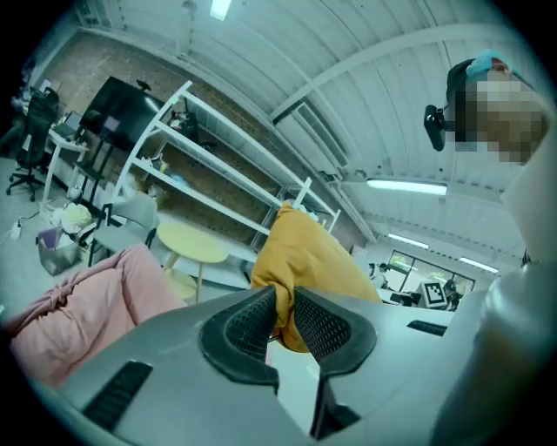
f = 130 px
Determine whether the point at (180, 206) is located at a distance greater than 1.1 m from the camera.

yes

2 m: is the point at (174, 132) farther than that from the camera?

no

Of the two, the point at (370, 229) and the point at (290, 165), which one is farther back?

the point at (370, 229)

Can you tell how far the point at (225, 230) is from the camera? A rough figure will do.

2.1 m

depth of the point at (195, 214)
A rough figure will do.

1.8 m

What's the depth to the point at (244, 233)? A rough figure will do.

2.3 m

